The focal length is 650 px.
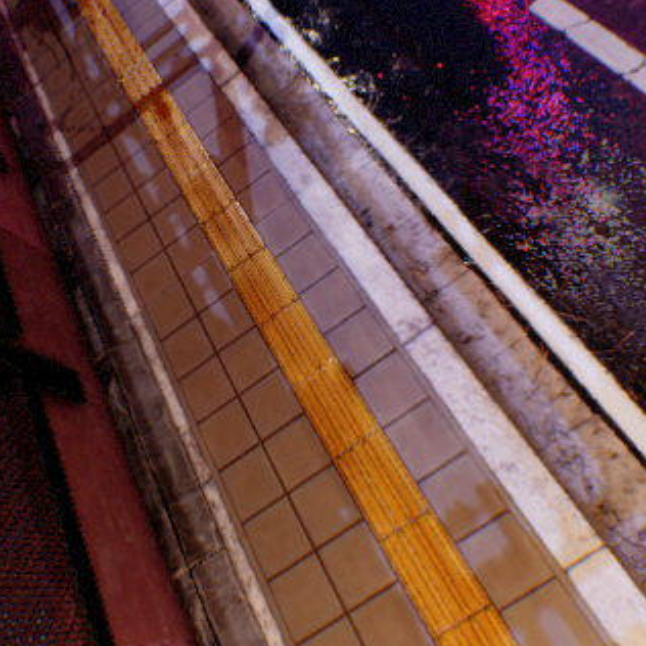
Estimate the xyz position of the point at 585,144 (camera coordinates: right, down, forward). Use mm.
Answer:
(1647, -1151, 4243)

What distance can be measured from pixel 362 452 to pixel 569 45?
308cm

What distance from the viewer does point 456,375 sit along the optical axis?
3833mm

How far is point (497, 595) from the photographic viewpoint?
3431 millimetres

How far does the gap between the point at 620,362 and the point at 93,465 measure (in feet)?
9.97

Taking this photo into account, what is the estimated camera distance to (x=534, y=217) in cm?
420

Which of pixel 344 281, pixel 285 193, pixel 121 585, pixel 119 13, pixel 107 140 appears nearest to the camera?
pixel 121 585

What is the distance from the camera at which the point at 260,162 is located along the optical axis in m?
4.82

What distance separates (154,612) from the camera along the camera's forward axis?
3587 mm

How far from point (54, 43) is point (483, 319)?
5.18 meters

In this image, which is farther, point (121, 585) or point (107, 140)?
point (107, 140)

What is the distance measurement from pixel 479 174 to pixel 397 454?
1937 millimetres

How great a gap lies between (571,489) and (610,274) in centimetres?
123

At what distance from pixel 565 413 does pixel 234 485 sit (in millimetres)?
1942

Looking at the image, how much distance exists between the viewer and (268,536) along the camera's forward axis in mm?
3896

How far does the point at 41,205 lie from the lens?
544 cm

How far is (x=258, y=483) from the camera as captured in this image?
13.2 feet

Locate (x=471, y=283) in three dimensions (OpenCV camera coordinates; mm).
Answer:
(904, -265, 4189)

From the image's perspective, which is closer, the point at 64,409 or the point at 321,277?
the point at 64,409

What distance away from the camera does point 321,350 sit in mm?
4154

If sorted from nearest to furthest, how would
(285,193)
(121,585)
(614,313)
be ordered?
1. (121,585)
2. (614,313)
3. (285,193)

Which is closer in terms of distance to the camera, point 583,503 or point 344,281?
point 583,503

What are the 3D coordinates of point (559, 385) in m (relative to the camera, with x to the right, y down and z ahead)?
(1.29, 0.33, 3.83)
